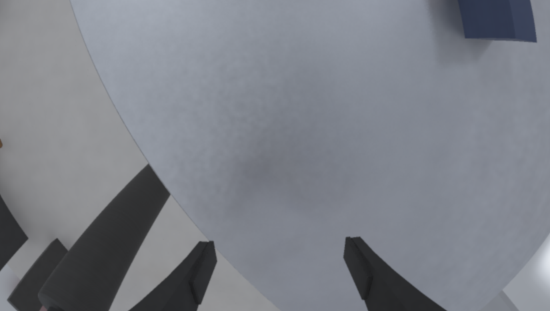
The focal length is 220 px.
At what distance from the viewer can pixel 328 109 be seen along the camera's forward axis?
0.291 ft

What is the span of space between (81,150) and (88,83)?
1.124 ft

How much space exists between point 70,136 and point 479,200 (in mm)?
1386

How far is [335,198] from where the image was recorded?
0.105 metres

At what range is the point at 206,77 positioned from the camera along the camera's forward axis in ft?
0.263

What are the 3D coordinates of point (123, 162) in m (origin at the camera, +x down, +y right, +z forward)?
(0.031, -0.707, 0.872)

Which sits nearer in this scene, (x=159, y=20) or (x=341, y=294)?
(x=159, y=20)

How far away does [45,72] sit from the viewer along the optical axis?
2.144ft

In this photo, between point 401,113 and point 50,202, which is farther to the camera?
point 50,202

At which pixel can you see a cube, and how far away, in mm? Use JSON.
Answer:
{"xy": [483, 24], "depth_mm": 62}

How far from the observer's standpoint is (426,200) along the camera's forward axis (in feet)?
0.369

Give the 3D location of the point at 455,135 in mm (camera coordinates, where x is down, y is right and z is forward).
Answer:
(-11, 103, 99)

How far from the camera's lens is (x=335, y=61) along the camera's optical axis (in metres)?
0.082

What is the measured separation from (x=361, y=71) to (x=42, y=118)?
147.5 centimetres

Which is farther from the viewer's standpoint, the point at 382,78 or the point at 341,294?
the point at 341,294

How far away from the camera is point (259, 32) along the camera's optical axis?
0.076m

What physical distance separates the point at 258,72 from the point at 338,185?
6.2cm

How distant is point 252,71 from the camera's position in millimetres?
81
